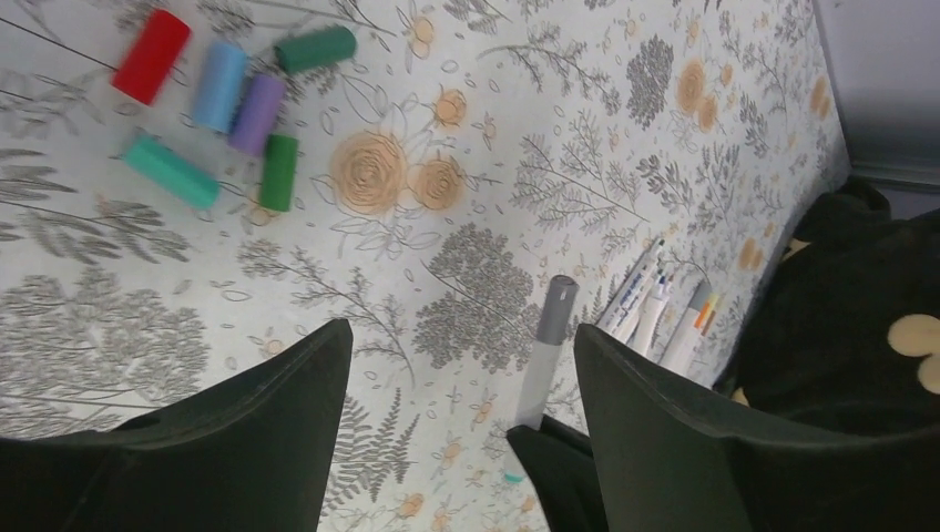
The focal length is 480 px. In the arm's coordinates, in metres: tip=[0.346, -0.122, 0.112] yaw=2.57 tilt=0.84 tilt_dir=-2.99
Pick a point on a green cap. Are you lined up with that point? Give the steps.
Green cap: pixel (318, 49)
Spot straight below the gripper: (324, 250)
Offset right in the picture ≈ 0.002 m
Offset up in the picture ≈ 0.086 m
Picture right, in the arm's axes = (cos(yaw), sin(yaw)) = (cos(2.57), sin(2.57)) = (-0.841, 0.541)
Picture up, in the arm's axes = (-sin(yaw), cos(yaw)) = (-0.541, -0.841)
Move = offset right × picture right + offset up × picture up = 0.002 × (-0.841, 0.541) + 0.086 × (-0.541, -0.841) = (-0.048, -0.071) m
New position = tip + move = (0.346, -0.122) + (-0.048, -0.071) = (0.298, -0.193) m
Distance to move = √((-0.048)² + (-0.071)²) = 0.086 m
Lined up (within 0.02 m)? 0.086 ≥ 0.02, so no
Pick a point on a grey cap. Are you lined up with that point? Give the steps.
Grey cap: pixel (562, 287)
Spot straight below the gripper: (324, 250)
Offset right in the picture ≈ 0.065 m
Offset up in the picture ≈ -0.007 m
Picture right, in the arm's axes = (cos(yaw), sin(yaw)) = (cos(2.57), sin(2.57)) = (-0.841, 0.541)
Picture up, in the arm's axes = (-sin(yaw), cos(yaw)) = (-0.541, -0.841)
Move = offset right × picture right + offset up × picture up = 0.065 × (-0.841, 0.541) + (-0.007) × (-0.541, -0.841) = (-0.051, 0.041) m
New position = tip + move = (0.346, -0.122) + (-0.051, 0.041) = (0.295, -0.081) m
Distance to move = √((-0.051)² + 0.041²) = 0.065 m
Lined up (within 0.02 m)? 0.065 ≥ 0.02, so no
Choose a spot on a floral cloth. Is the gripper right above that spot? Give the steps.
Floral cloth: pixel (533, 133)
Spot straight below the gripper: (324, 250)
Offset right in the picture ≈ 0.135 m
Offset up in the picture ≈ 0.047 m
Picture right, in the arm's axes = (cos(yaw), sin(yaw)) = (cos(2.57), sin(2.57)) = (-0.841, 0.541)
Picture up, in the arm's axes = (-sin(yaw), cos(yaw)) = (-0.541, -0.841)
Move = offset right × picture right + offset up × picture up = 0.135 × (-0.841, 0.541) + 0.047 × (-0.541, -0.841) = (-0.139, 0.034) m
New position = tip + move = (0.346, -0.122) + (-0.139, 0.034) = (0.207, -0.088) m
Distance to move = √((-0.139)² + 0.034²) = 0.143 m
Lined up (within 0.02 m)? 0.143 ≥ 0.02, so no
